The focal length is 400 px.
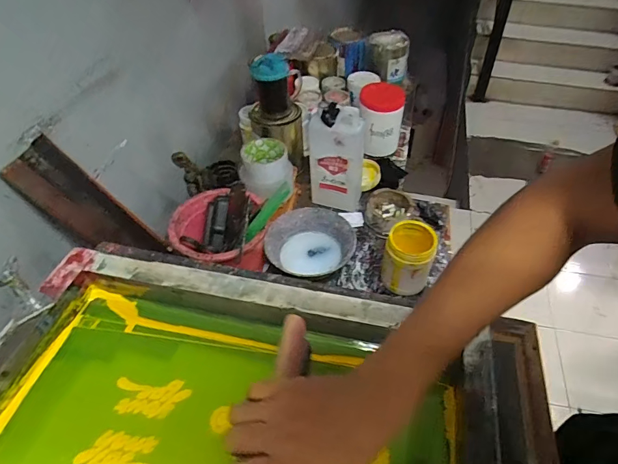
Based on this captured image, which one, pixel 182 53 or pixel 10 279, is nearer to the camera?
pixel 10 279

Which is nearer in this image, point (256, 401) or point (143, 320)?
point (256, 401)

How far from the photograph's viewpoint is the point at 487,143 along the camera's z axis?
2312 millimetres

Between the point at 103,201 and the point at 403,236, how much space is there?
0.485m

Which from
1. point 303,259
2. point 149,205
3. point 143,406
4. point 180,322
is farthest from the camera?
point 149,205

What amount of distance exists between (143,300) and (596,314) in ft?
5.579

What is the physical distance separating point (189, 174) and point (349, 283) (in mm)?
338

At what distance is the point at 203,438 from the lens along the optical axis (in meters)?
0.412

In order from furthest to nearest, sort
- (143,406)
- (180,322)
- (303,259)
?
1. (303,259)
2. (180,322)
3. (143,406)

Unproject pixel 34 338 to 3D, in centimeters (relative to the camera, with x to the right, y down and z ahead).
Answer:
(-28.0, 10.9, 44.2)

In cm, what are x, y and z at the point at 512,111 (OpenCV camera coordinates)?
(126.9, -75.2, 238.5)

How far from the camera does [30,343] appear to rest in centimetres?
43.9

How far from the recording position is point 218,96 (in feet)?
3.753

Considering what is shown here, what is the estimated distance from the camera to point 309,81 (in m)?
1.008

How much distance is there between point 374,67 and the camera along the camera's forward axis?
3.812 ft

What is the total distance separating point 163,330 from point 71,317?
4.20 inches

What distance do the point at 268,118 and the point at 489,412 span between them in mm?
667

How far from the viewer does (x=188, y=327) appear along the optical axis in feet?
1.620

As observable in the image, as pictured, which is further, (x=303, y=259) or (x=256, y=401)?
(x=303, y=259)

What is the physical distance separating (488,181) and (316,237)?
61.55 inches

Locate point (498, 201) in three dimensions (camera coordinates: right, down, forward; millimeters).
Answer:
(930, -152, 1886)

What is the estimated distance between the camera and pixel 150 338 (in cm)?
48.6

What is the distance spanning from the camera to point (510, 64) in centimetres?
229.9
